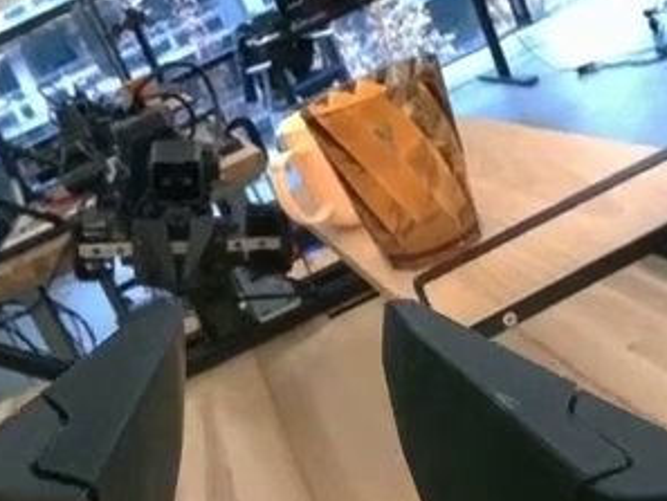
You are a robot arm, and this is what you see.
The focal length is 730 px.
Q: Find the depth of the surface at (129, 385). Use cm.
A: 7.4 cm
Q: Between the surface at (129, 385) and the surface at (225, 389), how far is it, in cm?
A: 68.6 cm
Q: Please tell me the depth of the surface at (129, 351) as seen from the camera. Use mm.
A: 82 mm
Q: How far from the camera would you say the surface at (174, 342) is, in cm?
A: 8.7 cm
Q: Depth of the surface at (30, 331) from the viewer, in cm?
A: 178.2 cm
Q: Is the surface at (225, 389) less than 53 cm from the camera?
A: Nope
